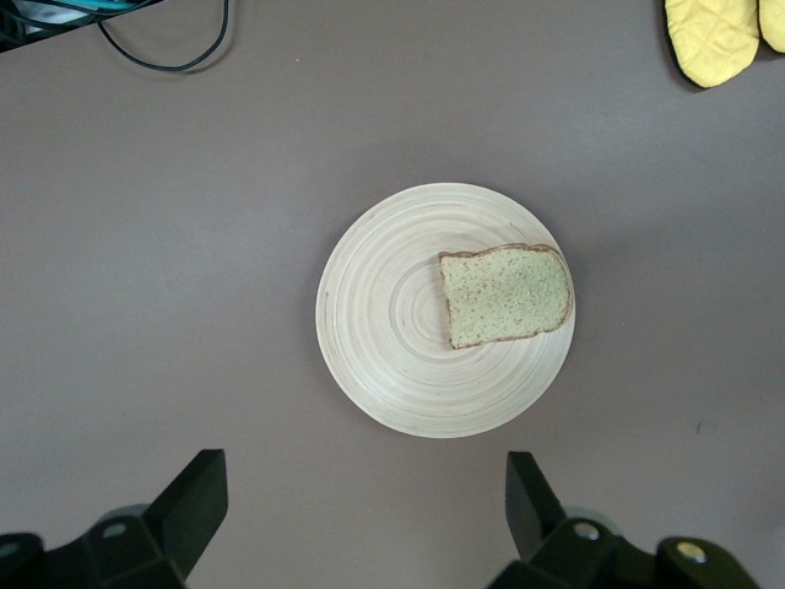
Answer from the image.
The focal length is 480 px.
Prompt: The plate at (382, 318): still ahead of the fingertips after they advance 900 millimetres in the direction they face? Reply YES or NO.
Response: NO

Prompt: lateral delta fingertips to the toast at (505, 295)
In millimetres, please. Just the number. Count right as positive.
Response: 137

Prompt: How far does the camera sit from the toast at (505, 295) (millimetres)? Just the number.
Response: 554

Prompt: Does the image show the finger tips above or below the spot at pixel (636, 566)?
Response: above

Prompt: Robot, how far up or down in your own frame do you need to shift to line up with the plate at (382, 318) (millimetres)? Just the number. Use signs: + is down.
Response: -3

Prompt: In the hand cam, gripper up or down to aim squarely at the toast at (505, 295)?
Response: up

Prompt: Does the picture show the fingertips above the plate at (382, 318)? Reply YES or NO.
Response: NO

